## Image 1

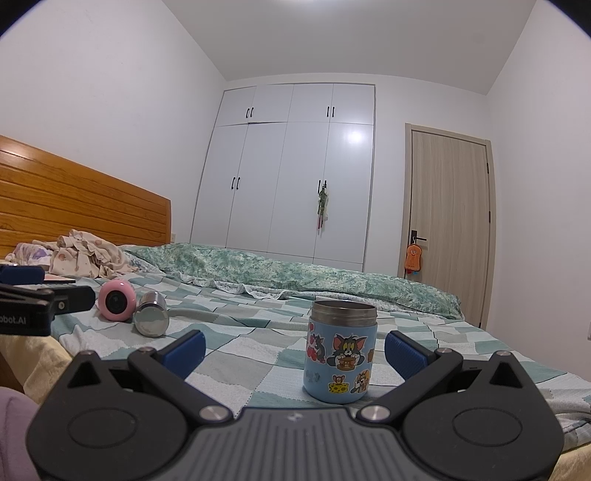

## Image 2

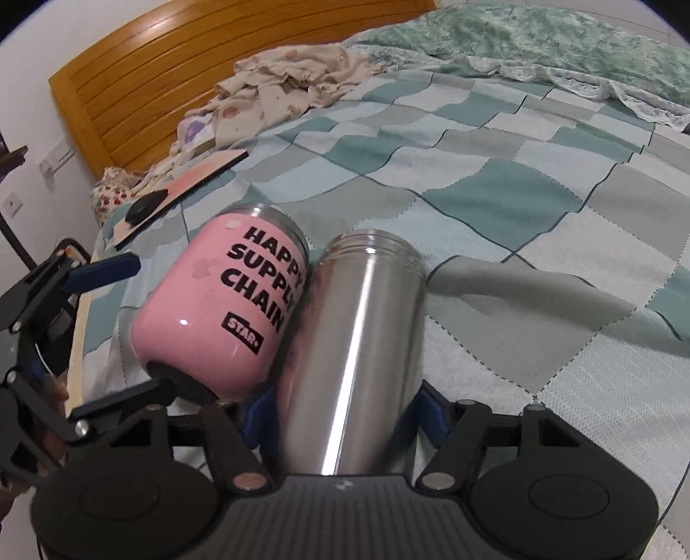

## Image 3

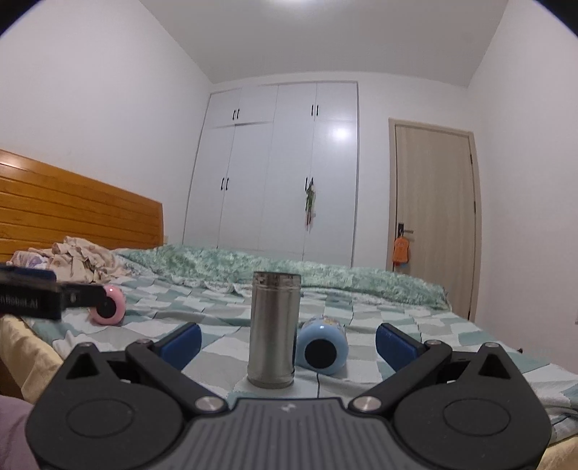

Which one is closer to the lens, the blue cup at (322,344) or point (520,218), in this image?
the blue cup at (322,344)

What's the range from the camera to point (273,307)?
0.32m

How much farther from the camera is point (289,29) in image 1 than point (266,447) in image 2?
1.76m

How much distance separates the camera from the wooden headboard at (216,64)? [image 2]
0.85m

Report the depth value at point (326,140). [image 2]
0.41m

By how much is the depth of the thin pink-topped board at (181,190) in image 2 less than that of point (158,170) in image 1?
1.58m

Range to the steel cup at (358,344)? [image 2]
0.11m

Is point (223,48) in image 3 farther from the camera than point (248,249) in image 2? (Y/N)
Y

